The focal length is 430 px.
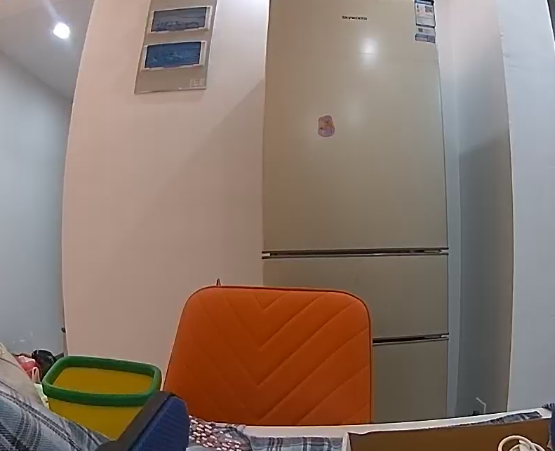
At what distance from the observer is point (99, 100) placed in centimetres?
175.1

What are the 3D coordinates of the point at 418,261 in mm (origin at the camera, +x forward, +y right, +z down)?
(1144, 388, 97)

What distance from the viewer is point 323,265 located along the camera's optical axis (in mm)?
1153

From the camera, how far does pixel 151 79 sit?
1.743m

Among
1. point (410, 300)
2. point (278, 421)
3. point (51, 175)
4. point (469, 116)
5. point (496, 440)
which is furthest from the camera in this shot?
point (51, 175)

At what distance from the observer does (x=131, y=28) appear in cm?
177.1

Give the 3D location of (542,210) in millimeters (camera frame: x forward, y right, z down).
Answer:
(1213, 853, -65)

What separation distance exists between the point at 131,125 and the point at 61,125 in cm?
207.0

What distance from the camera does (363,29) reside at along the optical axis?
47.25 inches

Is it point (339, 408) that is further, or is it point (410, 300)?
point (410, 300)

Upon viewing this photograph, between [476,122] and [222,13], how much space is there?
1178 mm

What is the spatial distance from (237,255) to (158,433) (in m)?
1.580

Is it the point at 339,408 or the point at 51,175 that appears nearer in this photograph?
the point at 339,408

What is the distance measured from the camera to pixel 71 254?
1710 millimetres

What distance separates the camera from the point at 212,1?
69.13 inches

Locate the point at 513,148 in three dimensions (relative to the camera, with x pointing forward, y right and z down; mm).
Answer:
(1234, 748, -269)

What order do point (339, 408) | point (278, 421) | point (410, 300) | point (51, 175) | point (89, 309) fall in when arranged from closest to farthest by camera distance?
point (339, 408) → point (278, 421) → point (410, 300) → point (89, 309) → point (51, 175)

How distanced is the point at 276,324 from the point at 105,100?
1514 millimetres

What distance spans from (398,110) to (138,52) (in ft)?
4.000

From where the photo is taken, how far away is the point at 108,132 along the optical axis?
68.40 inches

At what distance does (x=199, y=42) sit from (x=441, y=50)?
1.064m

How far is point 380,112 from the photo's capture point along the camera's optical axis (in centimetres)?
118.0

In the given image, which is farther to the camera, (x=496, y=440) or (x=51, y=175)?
(x=51, y=175)
